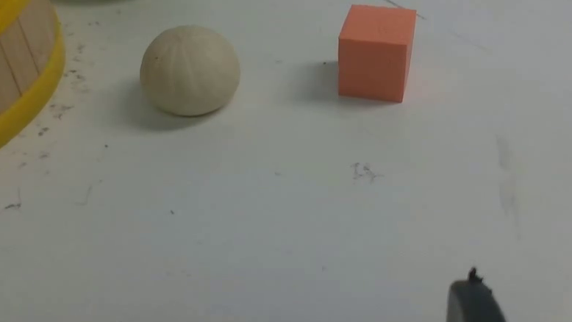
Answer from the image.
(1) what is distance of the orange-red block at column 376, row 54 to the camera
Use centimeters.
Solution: 33.2 centimeters
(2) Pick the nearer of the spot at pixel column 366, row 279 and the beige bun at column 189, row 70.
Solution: the spot at pixel column 366, row 279
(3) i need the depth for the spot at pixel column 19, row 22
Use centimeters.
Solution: 33.1 centimeters
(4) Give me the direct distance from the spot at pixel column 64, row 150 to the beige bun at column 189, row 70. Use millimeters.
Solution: 74 millimeters
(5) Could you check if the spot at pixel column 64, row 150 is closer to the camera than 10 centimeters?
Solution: no
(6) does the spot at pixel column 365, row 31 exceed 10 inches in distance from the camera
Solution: yes
